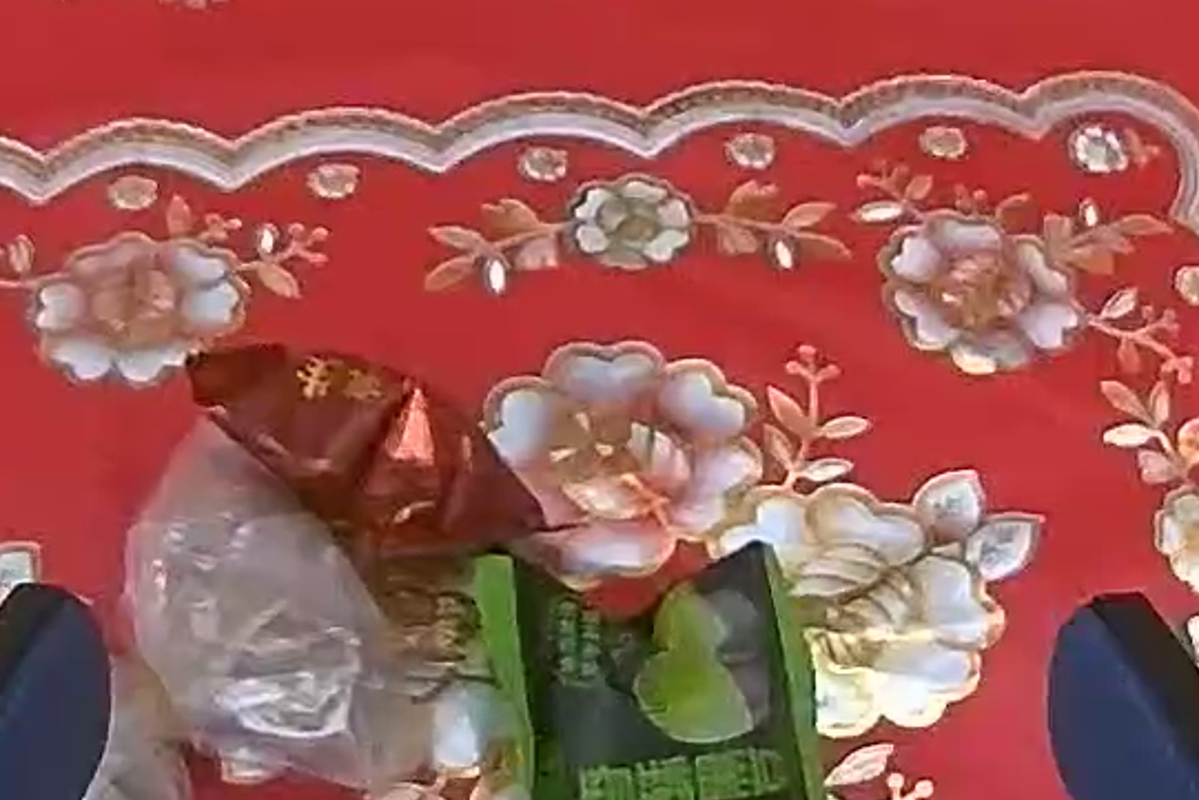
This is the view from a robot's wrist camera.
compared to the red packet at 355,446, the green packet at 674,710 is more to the right in this shot.
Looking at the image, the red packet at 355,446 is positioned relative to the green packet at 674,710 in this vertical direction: up.
